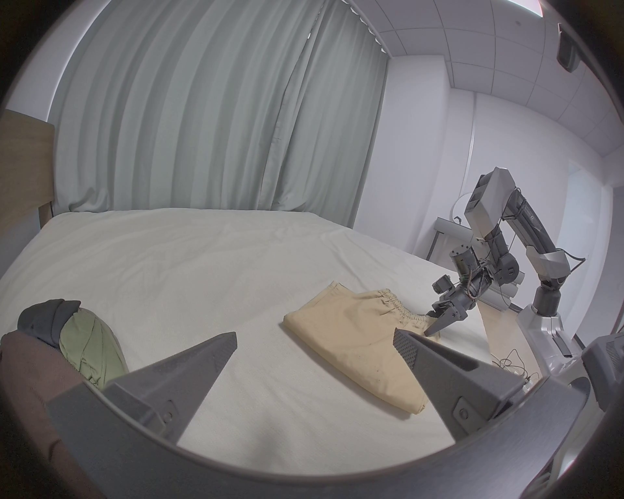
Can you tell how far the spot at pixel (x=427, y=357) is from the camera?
61 mm
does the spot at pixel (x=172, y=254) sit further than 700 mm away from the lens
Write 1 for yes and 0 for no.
0
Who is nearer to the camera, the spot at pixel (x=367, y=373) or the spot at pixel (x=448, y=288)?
the spot at pixel (x=367, y=373)
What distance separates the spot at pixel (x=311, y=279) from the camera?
453 mm
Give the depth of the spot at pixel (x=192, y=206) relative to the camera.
904 mm
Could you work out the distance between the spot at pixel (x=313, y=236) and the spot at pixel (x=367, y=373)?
723 mm
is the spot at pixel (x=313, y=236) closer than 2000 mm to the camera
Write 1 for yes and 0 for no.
1
